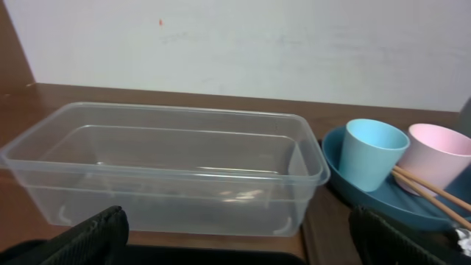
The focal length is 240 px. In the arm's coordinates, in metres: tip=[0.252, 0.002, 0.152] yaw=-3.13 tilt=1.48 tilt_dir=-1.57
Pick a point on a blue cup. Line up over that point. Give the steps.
Blue cup: pixel (372, 153)
Where the gripper would land: below the picture
Gap right in the picture ~ 0.172 m
Gap up in the picture ~ 0.171 m
Picture right, in the arm's axes = (cos(yaw), sin(yaw)) = (cos(-3.13), sin(-3.13)) = (-1.000, -0.012)
Picture up, in the arm's axes = (-sin(yaw), cos(yaw)) = (0.012, -1.000)
Move = gap right * picture right + gap up * picture up = 0.172 * (-1.000, -0.012) + 0.171 * (0.012, -1.000) = (-0.170, -0.173) m
Target = tip + move = (0.252, 0.002) + (-0.170, -0.173) = (0.082, -0.171) m
Length of the move = sqrt((-0.170)**2 + (-0.173)**2) = 0.243 m
Lined up already (within 0.02 m)? 0.243 >= 0.02, so no
